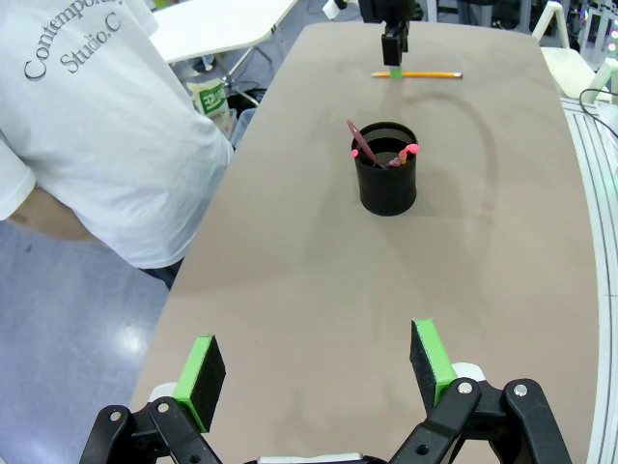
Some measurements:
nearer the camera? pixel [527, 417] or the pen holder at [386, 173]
pixel [527, 417]
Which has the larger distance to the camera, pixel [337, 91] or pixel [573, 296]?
pixel [337, 91]
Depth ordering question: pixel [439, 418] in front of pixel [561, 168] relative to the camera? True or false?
true
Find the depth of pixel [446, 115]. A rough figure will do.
about 55 cm
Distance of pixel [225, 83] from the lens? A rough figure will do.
about 220 cm
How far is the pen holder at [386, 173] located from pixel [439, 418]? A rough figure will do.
about 35 cm
